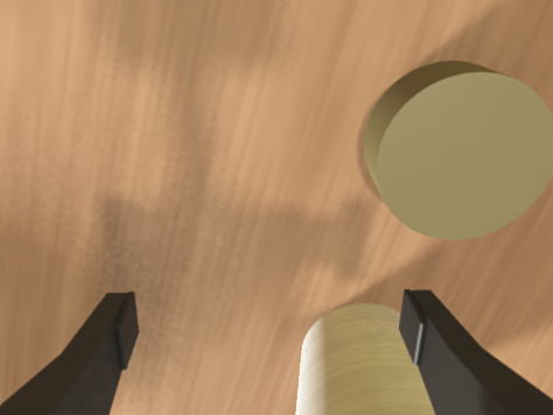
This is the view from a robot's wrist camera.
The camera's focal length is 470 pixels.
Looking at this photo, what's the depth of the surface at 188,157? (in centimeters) 18.3 cm from the camera.
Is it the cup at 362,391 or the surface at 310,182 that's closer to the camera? The cup at 362,391 is closer.
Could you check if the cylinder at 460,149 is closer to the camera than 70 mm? No
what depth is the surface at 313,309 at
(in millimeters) Somewhere near 214 mm.
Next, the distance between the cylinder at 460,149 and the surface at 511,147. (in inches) About 0.7 in.
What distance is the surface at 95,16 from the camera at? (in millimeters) 160 mm from the camera.
